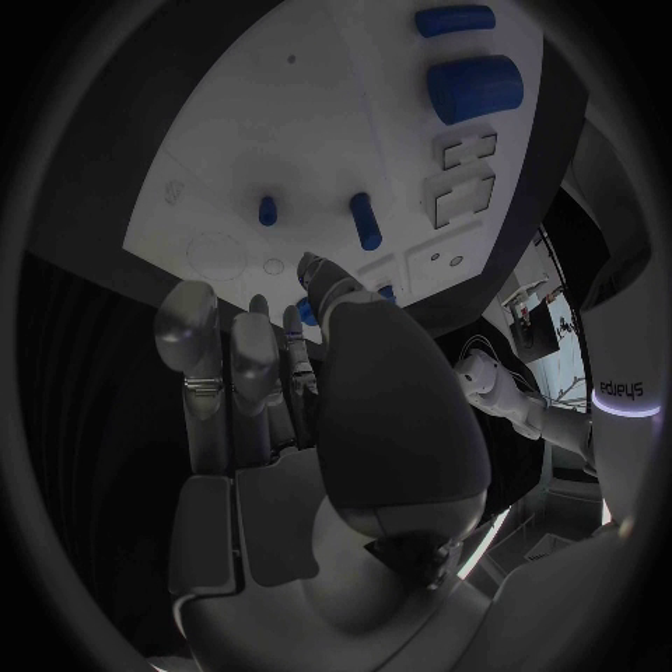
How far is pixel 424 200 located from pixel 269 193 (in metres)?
0.14

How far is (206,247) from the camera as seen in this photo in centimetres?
14.6

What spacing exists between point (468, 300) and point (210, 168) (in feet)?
1.79

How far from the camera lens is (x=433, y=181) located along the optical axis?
129mm

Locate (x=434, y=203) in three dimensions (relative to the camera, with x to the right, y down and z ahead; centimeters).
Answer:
(9.1, -9.3, 13.7)

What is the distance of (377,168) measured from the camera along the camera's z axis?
11.4 centimetres

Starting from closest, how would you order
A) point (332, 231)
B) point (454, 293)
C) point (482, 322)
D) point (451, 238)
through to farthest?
point (332, 231)
point (451, 238)
point (454, 293)
point (482, 322)

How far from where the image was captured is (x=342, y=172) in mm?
113

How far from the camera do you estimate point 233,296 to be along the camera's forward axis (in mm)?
218

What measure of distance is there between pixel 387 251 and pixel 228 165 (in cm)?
18.2

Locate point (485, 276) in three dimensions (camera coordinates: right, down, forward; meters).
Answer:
(0.331, -0.101, 0.319)

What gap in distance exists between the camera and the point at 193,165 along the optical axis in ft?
0.26

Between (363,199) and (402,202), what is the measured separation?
5.5cm

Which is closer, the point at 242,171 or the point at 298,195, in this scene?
the point at 242,171

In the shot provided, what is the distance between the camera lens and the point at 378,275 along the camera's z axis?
241 millimetres

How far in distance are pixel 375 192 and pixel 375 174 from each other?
0.047ft

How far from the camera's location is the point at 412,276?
0.26 metres

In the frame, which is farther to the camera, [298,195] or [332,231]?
[332,231]

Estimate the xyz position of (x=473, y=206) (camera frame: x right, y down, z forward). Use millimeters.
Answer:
(143, -103, 141)

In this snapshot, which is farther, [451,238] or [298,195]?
[451,238]

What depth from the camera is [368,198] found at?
0.13m

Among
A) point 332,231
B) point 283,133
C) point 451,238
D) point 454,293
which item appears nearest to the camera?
point 283,133
